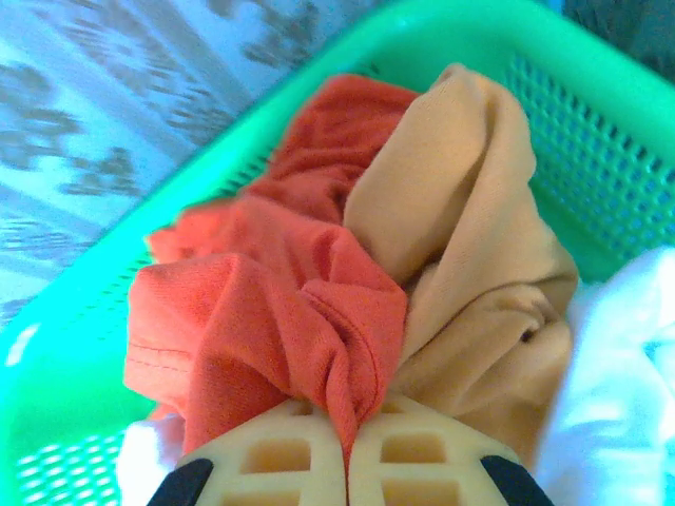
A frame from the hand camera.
> Check: the basket at pixel <592, 117> nearer than 13 cm to camera?
no
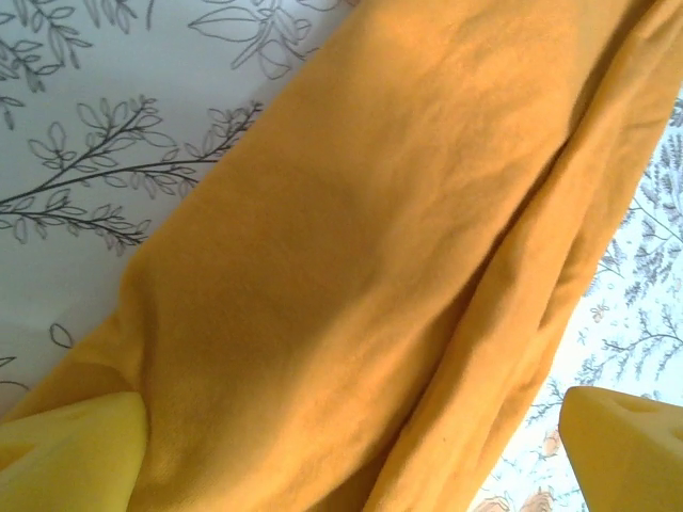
> Check: the smooth amber-orange cloth at pixel <342, 235> nearer than 6.3 cm to camera?
no
